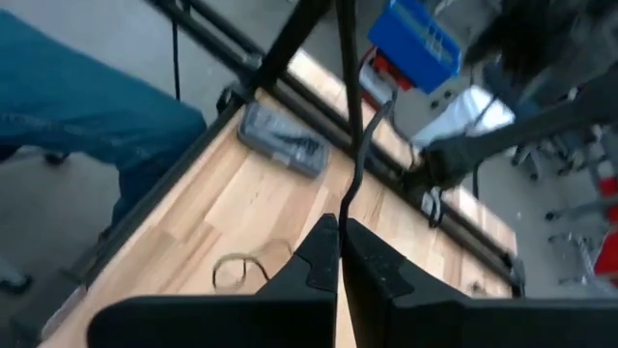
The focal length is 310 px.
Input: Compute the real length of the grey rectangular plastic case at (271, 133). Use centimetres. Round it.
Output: 16
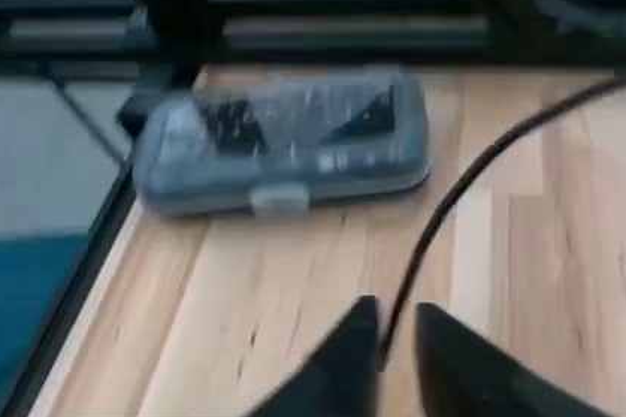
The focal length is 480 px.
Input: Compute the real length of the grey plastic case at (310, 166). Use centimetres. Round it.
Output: 15
